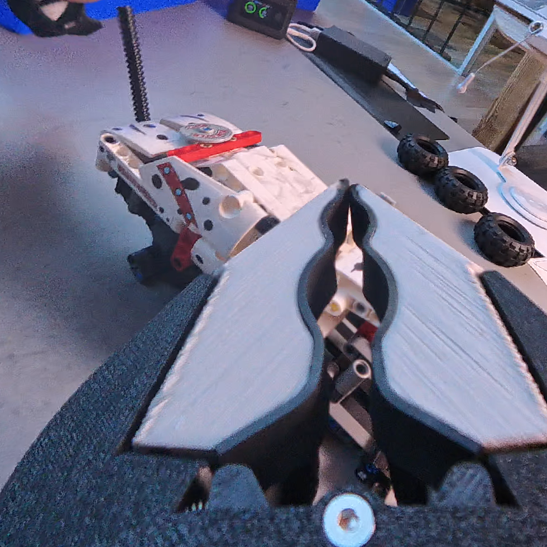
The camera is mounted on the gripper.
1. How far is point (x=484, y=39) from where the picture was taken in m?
I'd say 3.524 metres.
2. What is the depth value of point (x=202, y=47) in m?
Depth: 0.478 metres.
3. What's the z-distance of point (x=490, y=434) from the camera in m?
0.063 metres.
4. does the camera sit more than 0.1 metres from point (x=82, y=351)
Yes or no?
yes
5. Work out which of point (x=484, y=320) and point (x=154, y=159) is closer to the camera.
It's point (x=484, y=320).
